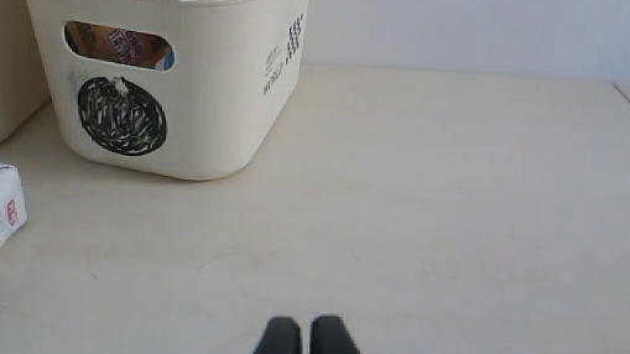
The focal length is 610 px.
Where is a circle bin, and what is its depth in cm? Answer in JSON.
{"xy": [211, 109], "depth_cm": 42.1}
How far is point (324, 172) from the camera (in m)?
0.489
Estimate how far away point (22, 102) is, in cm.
49.6
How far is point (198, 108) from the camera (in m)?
0.418
